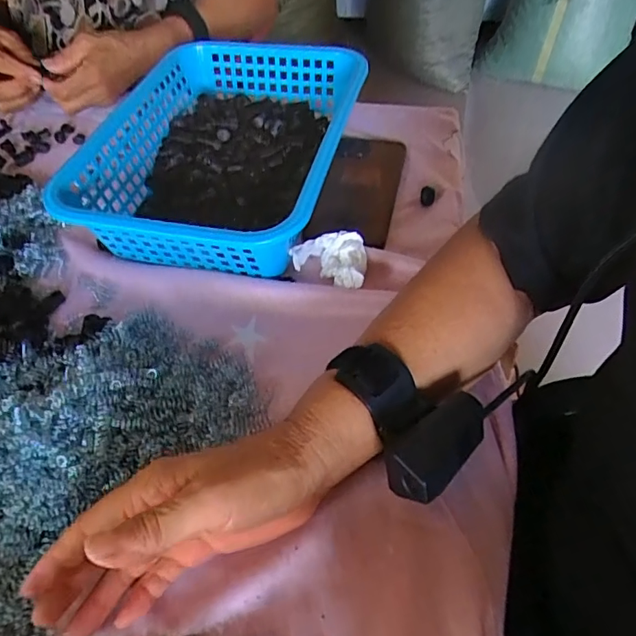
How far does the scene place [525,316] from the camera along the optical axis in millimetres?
347

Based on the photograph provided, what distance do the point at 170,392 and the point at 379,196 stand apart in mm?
282

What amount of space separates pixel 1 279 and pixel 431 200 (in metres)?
0.40

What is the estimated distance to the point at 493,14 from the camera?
153.3 centimetres

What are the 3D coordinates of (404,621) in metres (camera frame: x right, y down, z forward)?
(0.046, 0.162, 0.263)

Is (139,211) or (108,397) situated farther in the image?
(139,211)

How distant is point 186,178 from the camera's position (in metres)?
0.48

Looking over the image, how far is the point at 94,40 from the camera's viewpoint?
590 mm

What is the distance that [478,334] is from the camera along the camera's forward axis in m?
0.33

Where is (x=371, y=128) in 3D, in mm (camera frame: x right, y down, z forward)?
(60, -213, 556)

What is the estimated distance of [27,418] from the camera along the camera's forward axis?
1.070 ft

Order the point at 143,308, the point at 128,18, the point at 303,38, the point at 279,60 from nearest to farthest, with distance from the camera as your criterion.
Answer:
1. the point at 143,308
2. the point at 279,60
3. the point at 128,18
4. the point at 303,38

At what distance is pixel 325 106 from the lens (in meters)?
0.56

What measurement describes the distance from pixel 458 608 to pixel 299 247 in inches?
11.02

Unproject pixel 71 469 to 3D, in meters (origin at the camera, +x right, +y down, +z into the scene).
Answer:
(-0.156, 0.096, 0.312)

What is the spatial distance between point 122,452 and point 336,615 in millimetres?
165

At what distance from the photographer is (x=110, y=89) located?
60.0cm

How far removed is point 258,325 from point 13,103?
1.521ft

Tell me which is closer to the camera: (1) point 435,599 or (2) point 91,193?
(1) point 435,599

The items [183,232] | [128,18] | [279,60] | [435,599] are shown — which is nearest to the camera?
[435,599]

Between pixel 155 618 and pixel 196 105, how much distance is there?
47.9 cm

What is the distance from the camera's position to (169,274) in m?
0.43
